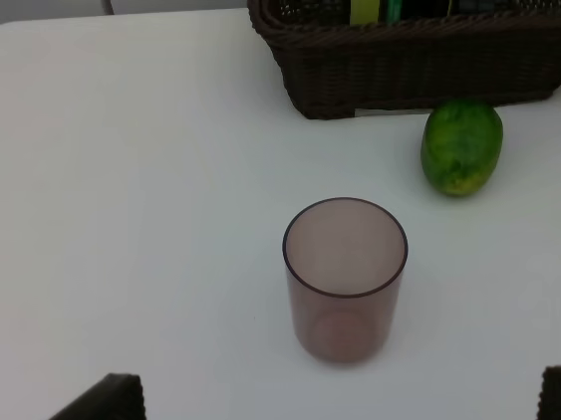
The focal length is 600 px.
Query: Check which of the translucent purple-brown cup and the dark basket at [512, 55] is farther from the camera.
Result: dark basket
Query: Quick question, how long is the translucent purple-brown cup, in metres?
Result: 0.11
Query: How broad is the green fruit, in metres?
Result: 0.06
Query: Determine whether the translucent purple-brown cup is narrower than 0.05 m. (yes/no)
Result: No
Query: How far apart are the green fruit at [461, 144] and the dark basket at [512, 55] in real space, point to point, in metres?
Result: 0.11
